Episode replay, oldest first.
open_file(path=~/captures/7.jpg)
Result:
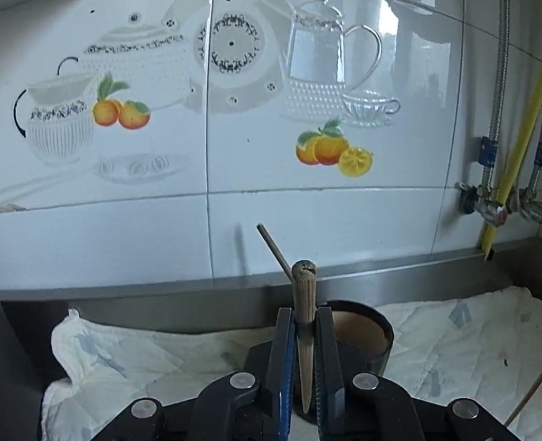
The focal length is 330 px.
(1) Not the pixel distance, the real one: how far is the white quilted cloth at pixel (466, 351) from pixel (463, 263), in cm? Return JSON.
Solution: {"answer_cm": 14.5}
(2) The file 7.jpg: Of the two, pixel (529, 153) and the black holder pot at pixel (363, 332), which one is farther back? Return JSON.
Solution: {"answer": "pixel (529, 153)"}
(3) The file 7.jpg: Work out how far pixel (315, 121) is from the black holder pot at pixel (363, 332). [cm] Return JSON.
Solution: {"answer_cm": 25.0}
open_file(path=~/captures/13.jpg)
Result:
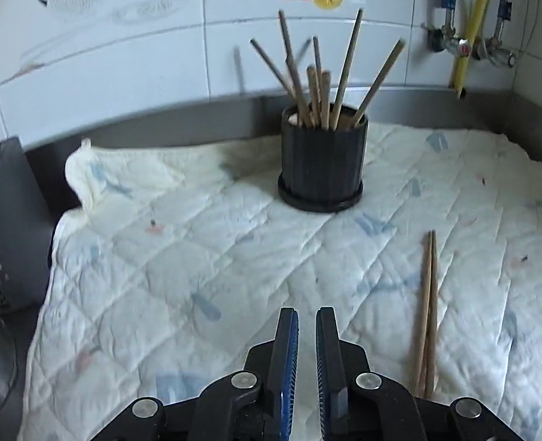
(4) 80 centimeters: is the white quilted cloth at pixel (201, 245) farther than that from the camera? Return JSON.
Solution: {"answer": false}
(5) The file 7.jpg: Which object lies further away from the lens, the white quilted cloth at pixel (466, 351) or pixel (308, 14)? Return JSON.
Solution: {"answer": "white quilted cloth at pixel (466, 351)"}
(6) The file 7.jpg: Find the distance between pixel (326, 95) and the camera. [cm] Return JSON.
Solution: {"answer_cm": 34.7}
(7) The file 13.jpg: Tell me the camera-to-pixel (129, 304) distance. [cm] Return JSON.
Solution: {"answer_cm": 29.8}
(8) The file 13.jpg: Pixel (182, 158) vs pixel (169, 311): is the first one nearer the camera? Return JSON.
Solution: {"answer": false}
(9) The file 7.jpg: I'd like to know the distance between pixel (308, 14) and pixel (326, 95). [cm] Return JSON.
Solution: {"answer_cm": 9.8}
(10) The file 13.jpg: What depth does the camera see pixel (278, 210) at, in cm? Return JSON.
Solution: {"answer_cm": 40.9}
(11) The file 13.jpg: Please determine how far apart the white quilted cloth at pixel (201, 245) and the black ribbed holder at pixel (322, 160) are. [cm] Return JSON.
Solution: {"answer_cm": 16.8}
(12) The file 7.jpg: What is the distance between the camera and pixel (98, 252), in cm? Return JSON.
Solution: {"answer_cm": 35.6}
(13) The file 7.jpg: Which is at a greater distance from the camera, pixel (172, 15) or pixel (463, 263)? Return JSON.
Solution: {"answer": "pixel (463, 263)"}
